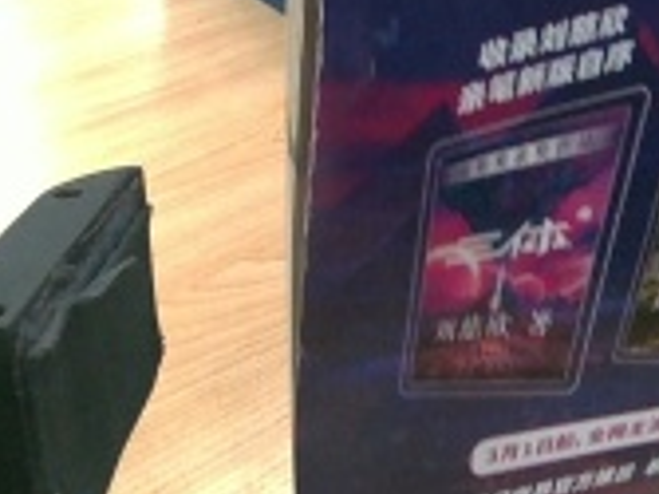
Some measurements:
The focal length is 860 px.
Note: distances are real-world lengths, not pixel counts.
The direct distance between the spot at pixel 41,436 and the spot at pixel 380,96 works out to 0.070 m.
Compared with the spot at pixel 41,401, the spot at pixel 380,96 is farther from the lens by 0.050 m.
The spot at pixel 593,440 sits 0.184 m from the camera.
